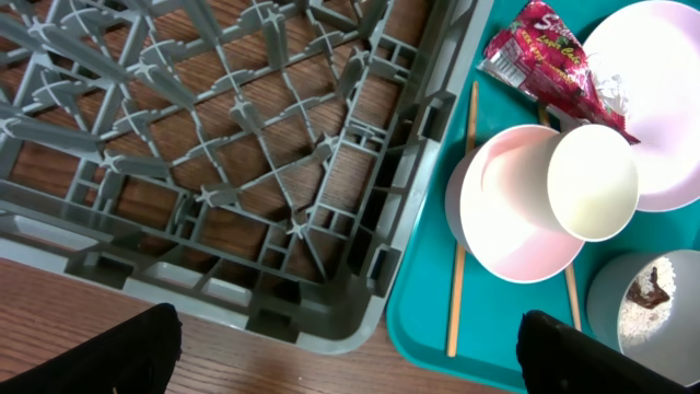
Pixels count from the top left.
### Which is nearer to the camera, would you say: the point at (433, 124) or the point at (163, 286)?
point at (163, 286)

### depth check: the point at (231, 302) beyond the point at (258, 56)? Answer yes or no.
No

### 0.3 meters — is the point at (174, 274) closer than that to the camera? Answer yes or no.
Yes

### Depth of the point at (247, 33) from the viewer in metres? Number only.
0.274

### Give the depth of the point at (19, 361) relative to the camera. Use metres. Number only.
0.267

